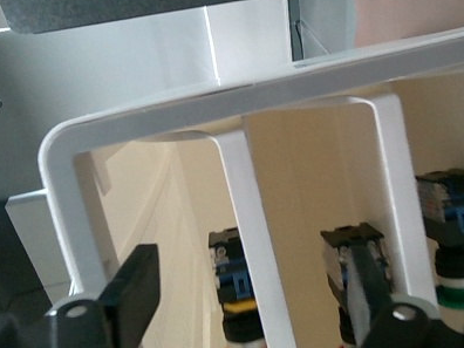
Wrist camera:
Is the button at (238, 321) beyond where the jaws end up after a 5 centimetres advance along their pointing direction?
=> Yes.
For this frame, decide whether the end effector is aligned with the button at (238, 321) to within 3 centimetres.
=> No.
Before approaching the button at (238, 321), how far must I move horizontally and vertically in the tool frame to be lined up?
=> 1.3 centimetres to the left / 6.5 centimetres down.
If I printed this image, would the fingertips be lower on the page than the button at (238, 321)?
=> No.
